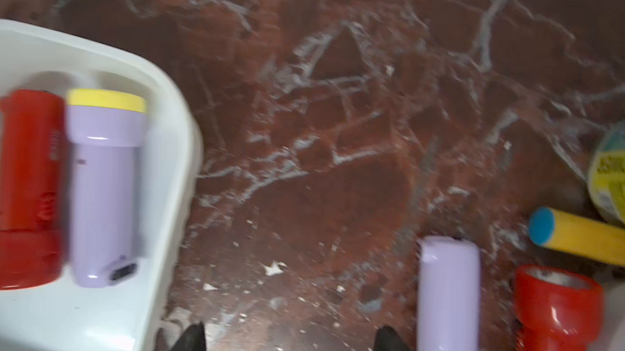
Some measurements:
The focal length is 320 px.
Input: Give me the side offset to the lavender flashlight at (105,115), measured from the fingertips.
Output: left: 0.118 meters
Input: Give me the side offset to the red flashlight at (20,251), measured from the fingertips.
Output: left: 0.170 meters
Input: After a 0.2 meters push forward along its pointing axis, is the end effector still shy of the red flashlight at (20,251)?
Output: no
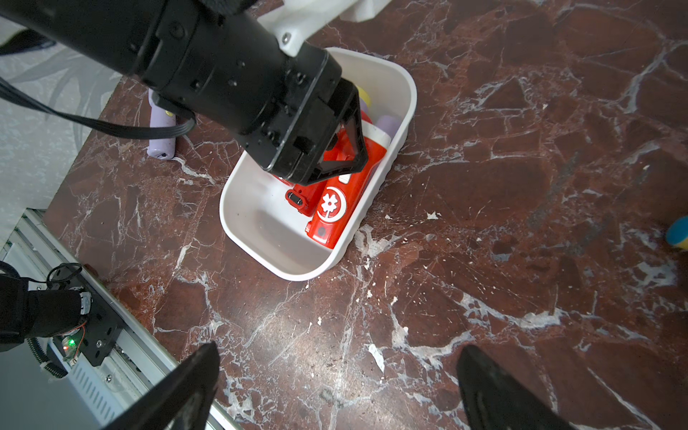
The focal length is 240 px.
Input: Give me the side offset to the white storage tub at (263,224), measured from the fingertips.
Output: left: 0.103 meters
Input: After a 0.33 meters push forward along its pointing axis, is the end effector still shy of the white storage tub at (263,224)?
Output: no
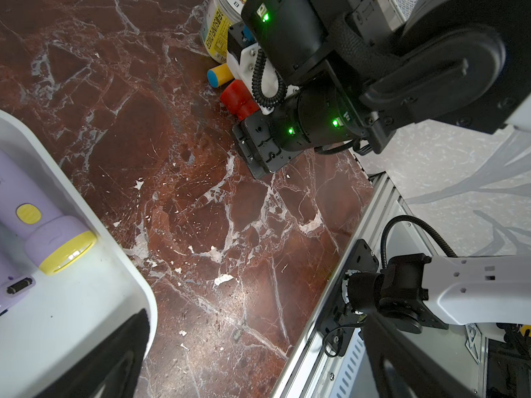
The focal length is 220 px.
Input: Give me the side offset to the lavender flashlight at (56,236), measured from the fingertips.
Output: left: 0.172 meters
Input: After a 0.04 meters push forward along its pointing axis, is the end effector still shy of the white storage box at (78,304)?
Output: yes
